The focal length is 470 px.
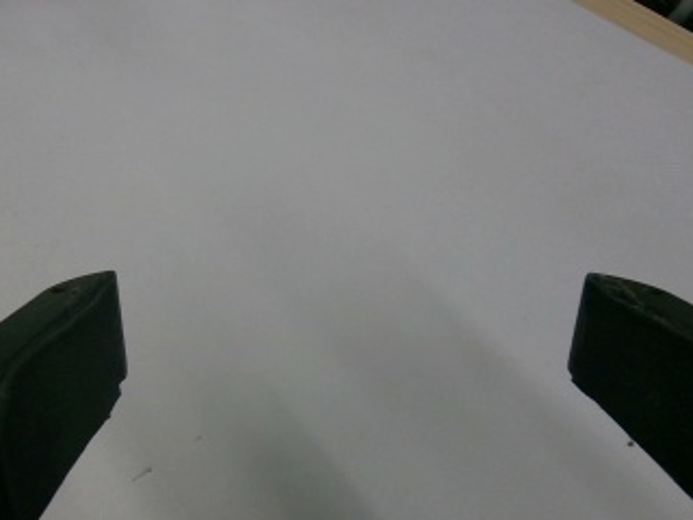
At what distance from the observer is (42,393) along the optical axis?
0.197 feet

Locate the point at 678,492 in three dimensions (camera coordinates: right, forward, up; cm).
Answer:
(11.0, 16.6, -7.8)

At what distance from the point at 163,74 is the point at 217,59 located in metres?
0.031

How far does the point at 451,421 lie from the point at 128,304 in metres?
0.122

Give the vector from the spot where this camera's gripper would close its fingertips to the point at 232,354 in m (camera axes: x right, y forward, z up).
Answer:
(-0.040, 0.051, -0.025)

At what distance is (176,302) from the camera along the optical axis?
17.0cm

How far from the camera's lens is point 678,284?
215 mm

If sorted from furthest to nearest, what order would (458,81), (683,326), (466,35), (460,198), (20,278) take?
1. (466,35)
2. (458,81)
3. (460,198)
4. (20,278)
5. (683,326)

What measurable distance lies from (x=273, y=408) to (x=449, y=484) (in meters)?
0.062

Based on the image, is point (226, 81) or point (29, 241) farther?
point (226, 81)

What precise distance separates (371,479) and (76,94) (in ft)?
0.709

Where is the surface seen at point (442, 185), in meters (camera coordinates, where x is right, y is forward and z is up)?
(0.044, 0.224, 0.035)

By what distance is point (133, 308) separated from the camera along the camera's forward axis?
166mm

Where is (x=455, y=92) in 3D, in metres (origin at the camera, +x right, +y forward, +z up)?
(0.059, 0.263, 0.092)

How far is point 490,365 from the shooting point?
179mm

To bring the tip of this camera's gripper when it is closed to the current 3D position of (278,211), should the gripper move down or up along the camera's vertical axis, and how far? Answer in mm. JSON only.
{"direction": "up", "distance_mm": 29}

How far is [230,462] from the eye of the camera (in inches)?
5.73

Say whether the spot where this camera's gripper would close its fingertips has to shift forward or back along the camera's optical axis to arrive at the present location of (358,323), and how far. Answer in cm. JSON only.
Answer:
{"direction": "forward", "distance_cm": 6.6}

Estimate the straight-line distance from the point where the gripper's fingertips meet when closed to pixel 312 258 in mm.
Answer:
80

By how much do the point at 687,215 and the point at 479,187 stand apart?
0.102m

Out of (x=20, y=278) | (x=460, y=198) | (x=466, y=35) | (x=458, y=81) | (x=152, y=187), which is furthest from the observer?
(x=466, y=35)

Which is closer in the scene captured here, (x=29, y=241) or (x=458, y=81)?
(x=29, y=241)

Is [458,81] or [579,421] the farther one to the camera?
[458,81]

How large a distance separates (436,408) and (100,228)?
0.478ft

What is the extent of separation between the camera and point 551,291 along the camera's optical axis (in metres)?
0.202

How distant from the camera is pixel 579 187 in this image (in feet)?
0.778

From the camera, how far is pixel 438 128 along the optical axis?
0.245 metres
